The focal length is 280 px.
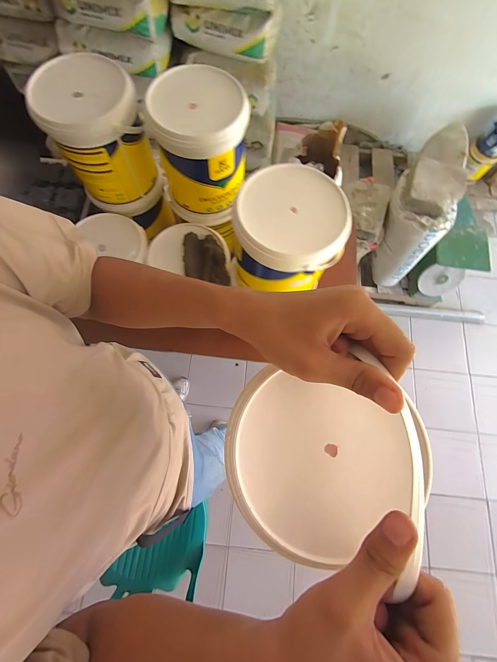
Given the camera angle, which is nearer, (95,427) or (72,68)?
(95,427)

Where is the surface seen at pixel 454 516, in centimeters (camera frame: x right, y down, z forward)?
(95.2, 86.5, 127.1)

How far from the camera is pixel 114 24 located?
34.70 inches

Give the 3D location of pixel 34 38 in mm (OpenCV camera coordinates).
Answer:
(-740, -1010, 968)

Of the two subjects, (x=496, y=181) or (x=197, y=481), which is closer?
(x=197, y=481)

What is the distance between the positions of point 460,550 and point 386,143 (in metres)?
2.23

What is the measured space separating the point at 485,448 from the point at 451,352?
47.9 cm

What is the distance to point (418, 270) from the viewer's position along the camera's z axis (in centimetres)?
137.6

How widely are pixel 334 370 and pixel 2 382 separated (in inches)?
9.13

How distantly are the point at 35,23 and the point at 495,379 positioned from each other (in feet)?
8.05

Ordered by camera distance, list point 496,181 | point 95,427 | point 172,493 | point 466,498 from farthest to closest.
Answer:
point 496,181 → point 466,498 → point 172,493 → point 95,427

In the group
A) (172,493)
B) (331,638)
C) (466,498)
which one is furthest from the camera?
(466,498)

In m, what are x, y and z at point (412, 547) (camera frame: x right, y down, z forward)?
(0.090, 0.120, 0.150)

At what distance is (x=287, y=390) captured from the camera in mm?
260

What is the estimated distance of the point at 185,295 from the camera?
25.3cm

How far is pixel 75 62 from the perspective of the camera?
51.0 cm

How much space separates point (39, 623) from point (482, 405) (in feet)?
6.01

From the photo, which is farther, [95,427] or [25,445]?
[95,427]

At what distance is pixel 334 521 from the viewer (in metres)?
0.23

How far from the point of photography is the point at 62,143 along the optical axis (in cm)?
50.0

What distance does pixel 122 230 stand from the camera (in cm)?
65.1

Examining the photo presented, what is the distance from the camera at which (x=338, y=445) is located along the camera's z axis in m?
0.25

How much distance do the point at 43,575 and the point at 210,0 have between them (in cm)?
135.3
